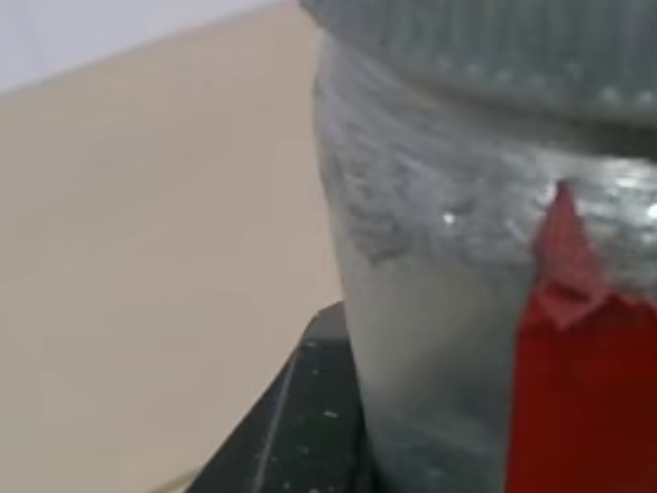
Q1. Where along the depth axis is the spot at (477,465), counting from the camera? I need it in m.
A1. 0.058 meters.

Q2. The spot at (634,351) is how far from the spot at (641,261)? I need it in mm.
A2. 5 millimeters.

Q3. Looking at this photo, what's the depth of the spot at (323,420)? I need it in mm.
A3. 69 millimeters.

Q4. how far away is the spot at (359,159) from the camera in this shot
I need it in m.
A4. 0.059 meters.

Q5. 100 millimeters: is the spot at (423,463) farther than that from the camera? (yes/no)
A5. No.

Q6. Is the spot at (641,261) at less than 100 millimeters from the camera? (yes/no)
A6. Yes.

